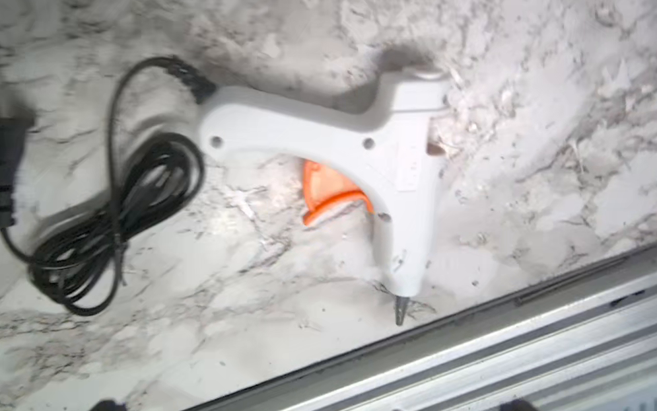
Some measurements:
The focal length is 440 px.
(1) distance from camera to the white glue gun at x=342, y=138, in centimetres?
Solution: Looks like 17.8 cm.
(2) Camera-to-point at x=340, y=1 range, in centimetres?
Solution: Estimated at 17.8 cm.
(3) What distance is the point at x=248, y=162 from the camera at, in centimetres?
Solution: Approximately 20.0 cm.
(4) Does the aluminium rail at x=547, y=316 appear closer to the camera than the point at x=92, y=14 in this picture? Answer yes or no.
Solution: No
(5) Estimate depth: the point at x=547, y=357. Measure in centimetres.
Solution: The point at x=547, y=357 sits about 28.4 cm away.
(6) Any idea how far the point at x=173, y=36 is from the aluminium rail at x=547, y=316, in centimetres?
Solution: The distance is about 24.4 cm.
